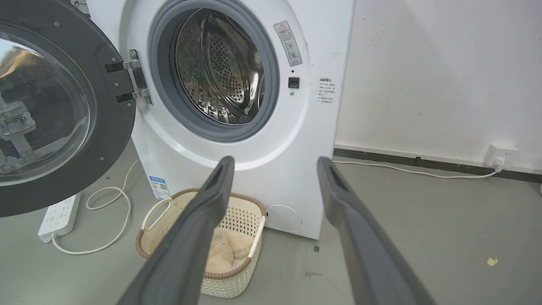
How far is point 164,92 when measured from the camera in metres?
0.551

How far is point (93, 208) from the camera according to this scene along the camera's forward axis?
795 mm

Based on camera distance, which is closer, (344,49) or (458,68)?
(344,49)

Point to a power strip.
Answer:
(57, 215)

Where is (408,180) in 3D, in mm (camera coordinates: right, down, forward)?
(606, 130, 892)

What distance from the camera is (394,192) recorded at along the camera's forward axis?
83.6cm

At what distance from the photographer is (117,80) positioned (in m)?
0.495

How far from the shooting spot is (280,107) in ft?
1.528

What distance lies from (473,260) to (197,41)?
1.052 meters

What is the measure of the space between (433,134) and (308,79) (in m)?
0.782

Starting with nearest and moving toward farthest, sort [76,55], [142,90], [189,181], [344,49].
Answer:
1. [344,49]
2. [76,55]
3. [142,90]
4. [189,181]

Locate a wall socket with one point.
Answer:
[501, 153]

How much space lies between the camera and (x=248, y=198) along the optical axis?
61.0 centimetres

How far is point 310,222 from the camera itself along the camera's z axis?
0.592m

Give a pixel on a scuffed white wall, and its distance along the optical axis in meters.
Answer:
(423, 63), 0.765 meters

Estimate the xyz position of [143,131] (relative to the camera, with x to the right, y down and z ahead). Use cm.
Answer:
(-37.8, -5.8, 61.9)

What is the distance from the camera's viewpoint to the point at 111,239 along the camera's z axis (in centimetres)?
66.7

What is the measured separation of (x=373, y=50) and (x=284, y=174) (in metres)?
0.635

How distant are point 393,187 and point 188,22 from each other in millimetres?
929

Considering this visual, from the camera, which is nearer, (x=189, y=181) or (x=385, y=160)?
(x=189, y=181)
